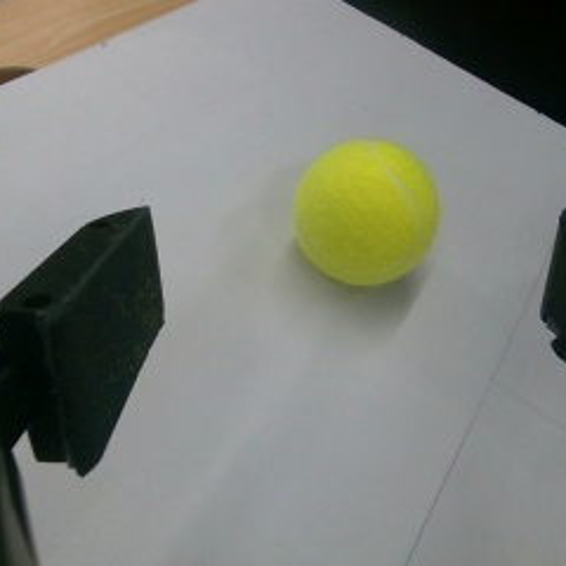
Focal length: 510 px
- Find the true width of the tennis ball. I need it in centimetres. Tell me briefly.
- The tennis ball measures 6.1 centimetres across.
- How far off is the tennis ball from whoever took this picture? I need it in centimetres. Tell me briefly.
- Relative to the camera, the tennis ball sits at a depth of 20.8 centimetres.
